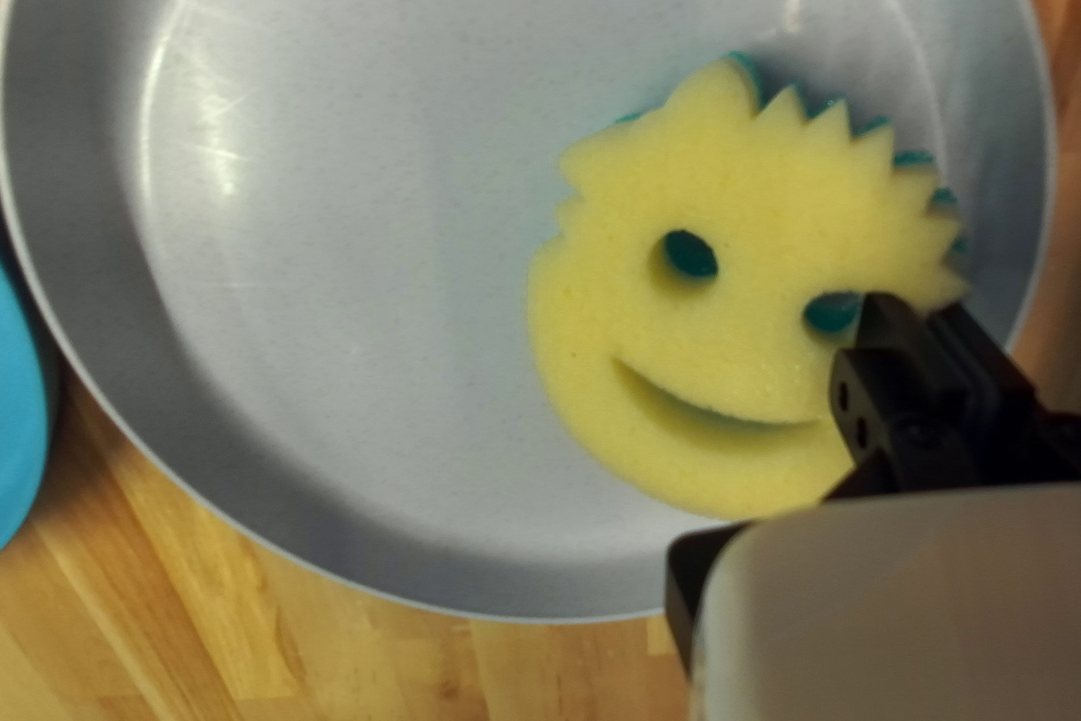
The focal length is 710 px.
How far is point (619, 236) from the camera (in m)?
0.157
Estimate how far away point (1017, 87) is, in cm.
16.2
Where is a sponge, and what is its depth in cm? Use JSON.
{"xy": [680, 346], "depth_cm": 16.3}
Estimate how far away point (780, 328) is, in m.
0.156
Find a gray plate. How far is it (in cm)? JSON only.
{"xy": [332, 308], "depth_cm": 20.1}
